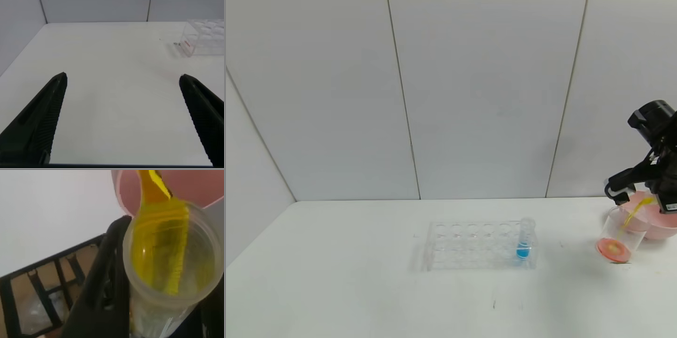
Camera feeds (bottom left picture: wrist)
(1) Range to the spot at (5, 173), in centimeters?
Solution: 23.4 cm.
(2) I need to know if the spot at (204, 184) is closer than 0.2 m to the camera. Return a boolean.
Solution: False
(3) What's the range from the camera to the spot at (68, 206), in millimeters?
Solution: 306 mm.
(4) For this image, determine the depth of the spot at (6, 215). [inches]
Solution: 11.1 in.
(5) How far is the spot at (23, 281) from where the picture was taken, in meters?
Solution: 1.023 m.
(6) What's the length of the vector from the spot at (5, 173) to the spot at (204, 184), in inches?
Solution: 7.5 in.
